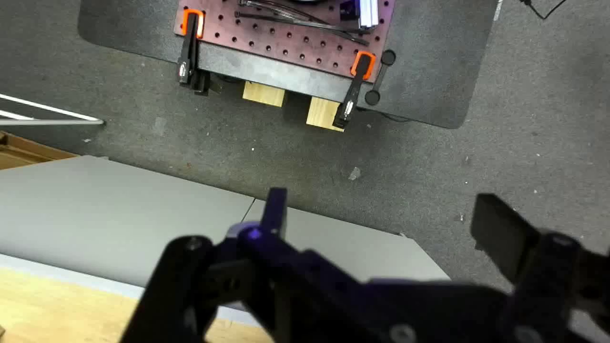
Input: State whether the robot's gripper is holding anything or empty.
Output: Appears empty
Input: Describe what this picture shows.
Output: A camera looks down past a black gripper at a grey floor, with a dark table at the top holding a reddish perforated board secured by black and orange clamps, and pale grey panels and a light wood surface at the lower left.
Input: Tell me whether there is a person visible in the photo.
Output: No, there is no person visible in the photo.
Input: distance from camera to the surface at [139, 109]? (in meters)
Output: 1.415 m.
